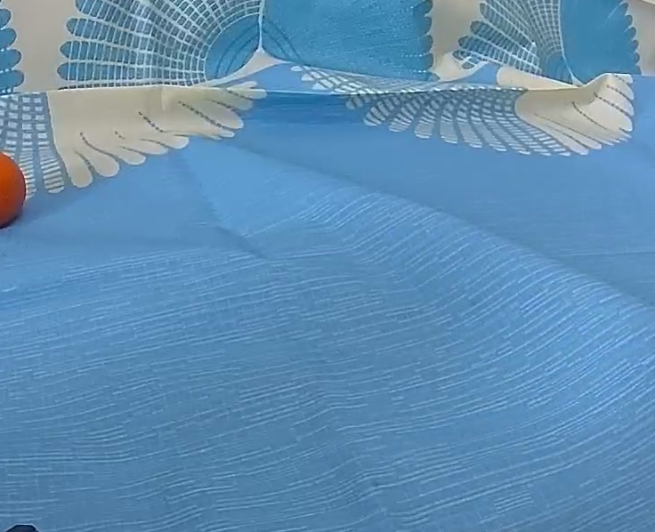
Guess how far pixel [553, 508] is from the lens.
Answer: 0.15 metres.
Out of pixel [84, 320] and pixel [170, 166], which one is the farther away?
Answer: Pixel [170, 166], it's more distant.
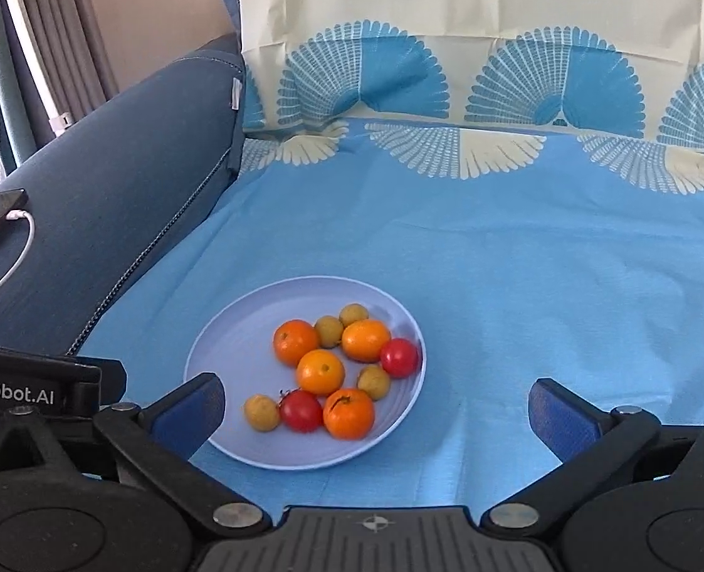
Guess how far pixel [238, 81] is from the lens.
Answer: 0.67 metres.
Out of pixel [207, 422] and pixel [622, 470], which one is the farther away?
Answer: Pixel [207, 422], it's more distant.
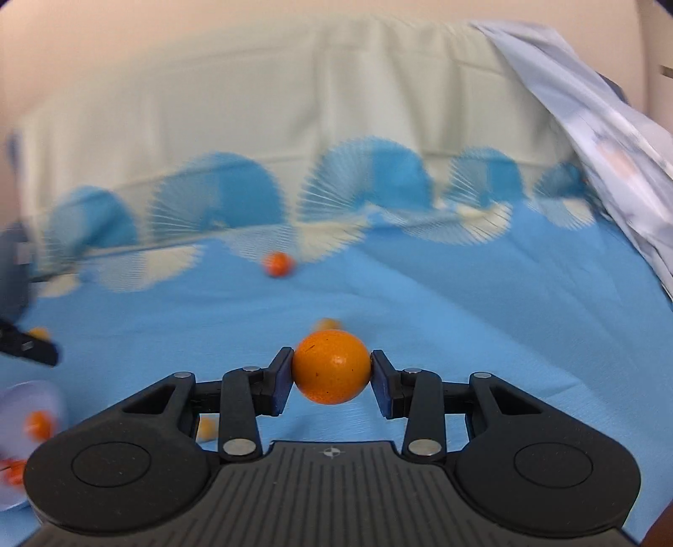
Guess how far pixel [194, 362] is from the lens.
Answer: 0.33 metres.
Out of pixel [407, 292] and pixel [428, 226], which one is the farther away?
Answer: Pixel [428, 226], it's more distant.
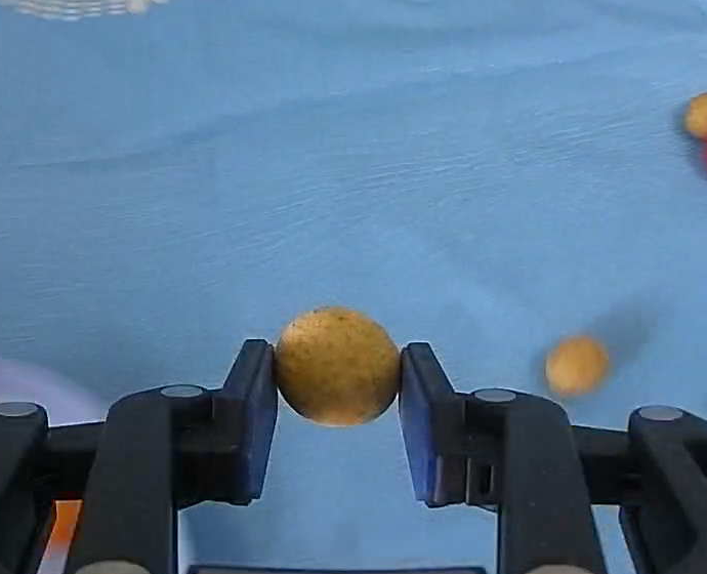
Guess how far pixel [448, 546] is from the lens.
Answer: 0.29 metres.
